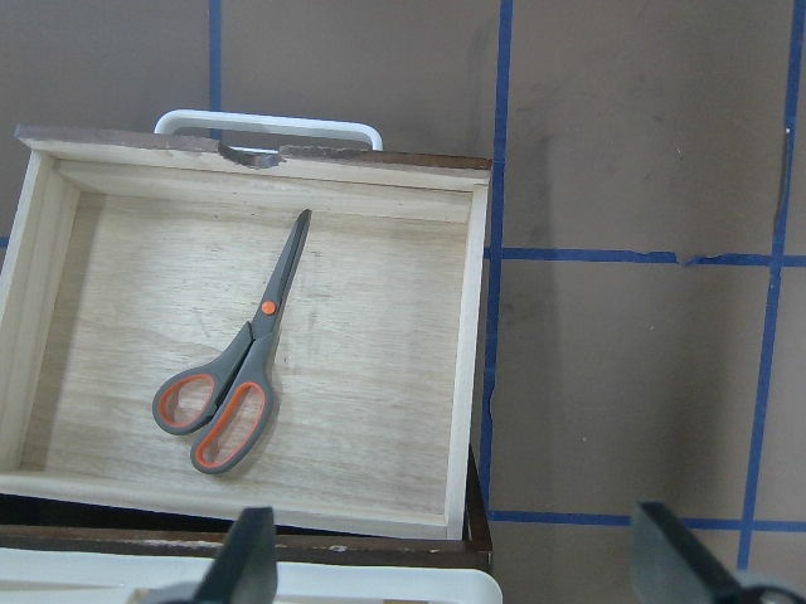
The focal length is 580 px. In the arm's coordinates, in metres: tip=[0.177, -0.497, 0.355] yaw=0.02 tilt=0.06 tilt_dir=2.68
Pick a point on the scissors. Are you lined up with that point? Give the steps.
Scissors: pixel (222, 397)
Spot straight below the gripper: (441, 358)
Gap right in the image ≈ -0.155 m
Gap up in the image ≈ -0.023 m
Image right, in the arm's axes = (cos(yaw), sin(yaw)) = (cos(0.02), sin(0.02)) = (1.000, 0.020)
Image up, in the arm's axes = (-sin(yaw), cos(yaw)) = (-0.020, 1.000)
Move = gap right * image right + gap up * image up = -0.155 * (1.000, 0.020) + (-0.023) * (-0.020, 1.000) = (-0.155, -0.026) m
Target = tip + move = (0.177, -0.497) + (-0.155, -0.026) = (0.022, -0.523) m
Length of the move = sqrt((-0.155)^2 + (-0.026)^2) = 0.157 m
Lined up (within 0.02 m)? 0.157 >= 0.02, so no
